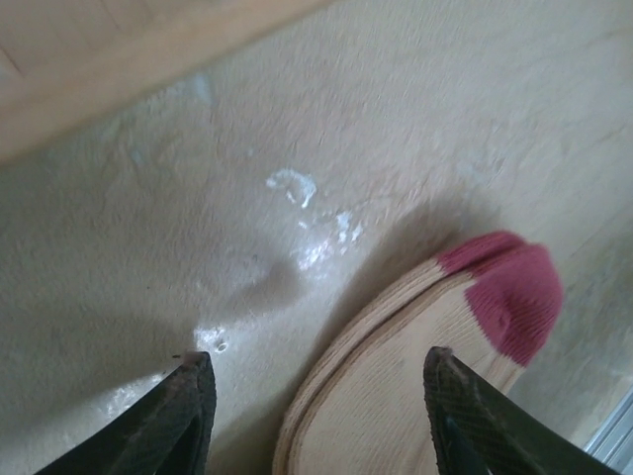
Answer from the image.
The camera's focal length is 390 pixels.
The cream sock near [415, 385] lies at roughly 14.0 centimeters from the camera.
Measured from the camera, pixel [307, 307] is 11.8 centimeters away.
From where the picture was taken, pixel [188, 131] is about 9.0 centimeters away.
The camera's distance to pixel [275, 130] comes out to 10.0 centimeters.
The depth at pixel [599, 173] is 18.4 centimeters.
Between pixel [81, 260] and pixel [321, 348], the object deeper in the scene is pixel [321, 348].
